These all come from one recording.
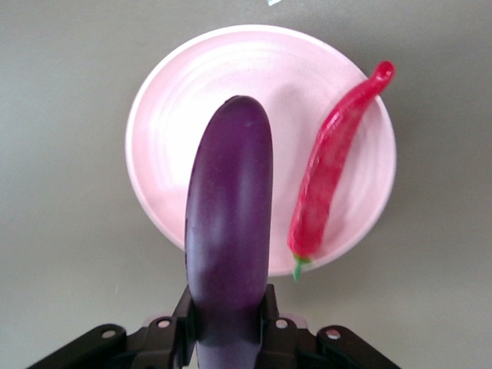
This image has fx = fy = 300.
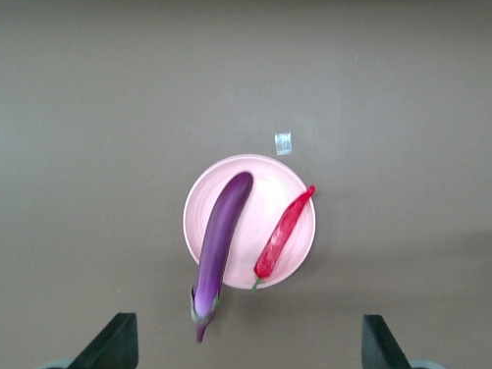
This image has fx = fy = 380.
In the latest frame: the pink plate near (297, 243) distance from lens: 560 mm
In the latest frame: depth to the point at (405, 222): 556 mm
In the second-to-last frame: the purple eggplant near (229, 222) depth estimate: 117 mm
